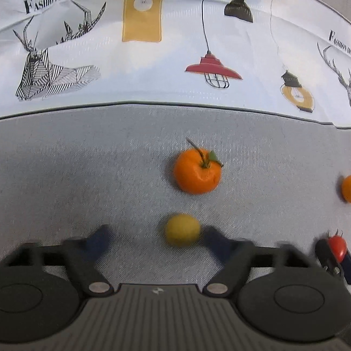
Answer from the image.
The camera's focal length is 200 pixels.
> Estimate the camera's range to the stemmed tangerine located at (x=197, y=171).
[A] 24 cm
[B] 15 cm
B
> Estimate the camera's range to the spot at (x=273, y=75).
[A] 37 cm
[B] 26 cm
B
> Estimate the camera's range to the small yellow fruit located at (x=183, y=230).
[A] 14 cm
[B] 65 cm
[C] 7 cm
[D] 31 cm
A
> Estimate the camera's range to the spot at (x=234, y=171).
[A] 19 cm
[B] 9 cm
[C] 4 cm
A
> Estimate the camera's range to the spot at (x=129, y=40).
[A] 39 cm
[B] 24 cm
B
